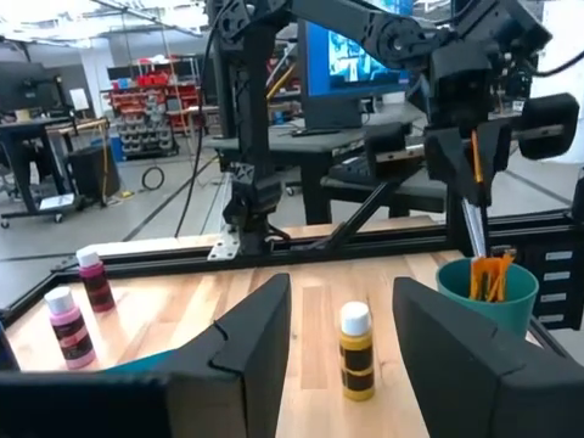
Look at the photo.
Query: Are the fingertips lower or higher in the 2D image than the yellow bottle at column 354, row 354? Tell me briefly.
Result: In the 2D image, the fingertips appear higher than the yellow bottle at column 354, row 354.
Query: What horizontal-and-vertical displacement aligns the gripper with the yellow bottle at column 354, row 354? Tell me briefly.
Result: Move the gripper 0.04 meters right and 0.19 meters down.
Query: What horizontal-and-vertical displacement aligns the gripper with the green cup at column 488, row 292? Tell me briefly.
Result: Move the gripper 0.15 meters right and 0.12 meters down.
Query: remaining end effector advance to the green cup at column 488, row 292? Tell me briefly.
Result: 0.20 meters from the fingertips.
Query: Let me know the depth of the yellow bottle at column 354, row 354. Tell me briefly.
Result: 0.38 meters, roughly.
